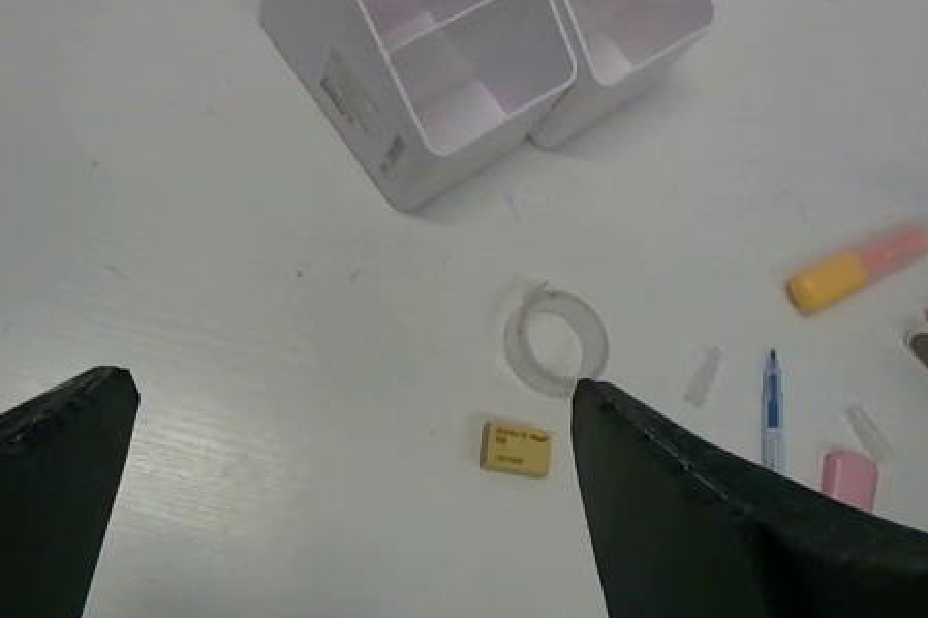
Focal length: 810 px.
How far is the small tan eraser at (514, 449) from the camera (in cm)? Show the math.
Real span ≈ 3.6 cm
Edge pixels: (481, 444), (551, 455)
Span in pixels = √((551 - 481)² + (455 - 444)²) = 71 px
Distance = focal length × real span / span in pixels = 810 × 3.6 / 71 = 41.1 cm
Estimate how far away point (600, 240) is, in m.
0.452
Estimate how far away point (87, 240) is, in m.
0.392
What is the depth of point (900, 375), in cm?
46.9
